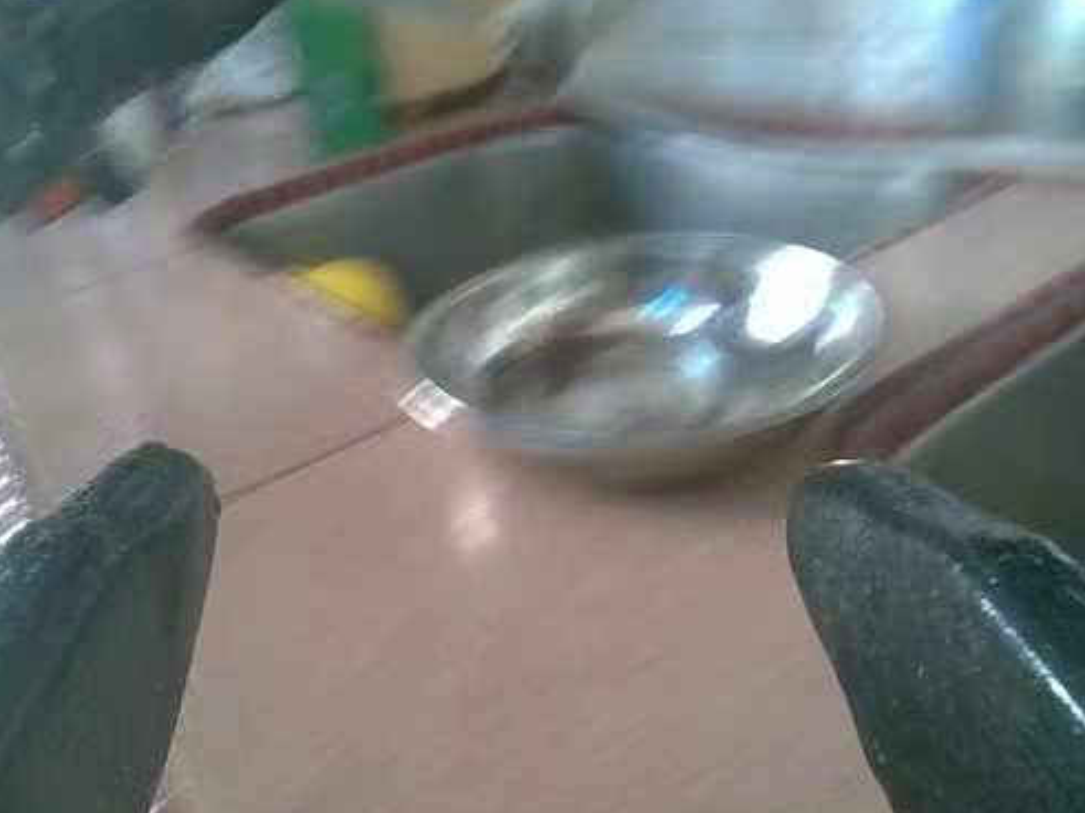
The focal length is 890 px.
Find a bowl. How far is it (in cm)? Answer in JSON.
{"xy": [644, 359], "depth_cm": 31.1}
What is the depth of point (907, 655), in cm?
7.8
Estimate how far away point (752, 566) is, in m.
0.216
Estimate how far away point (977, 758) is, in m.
0.069
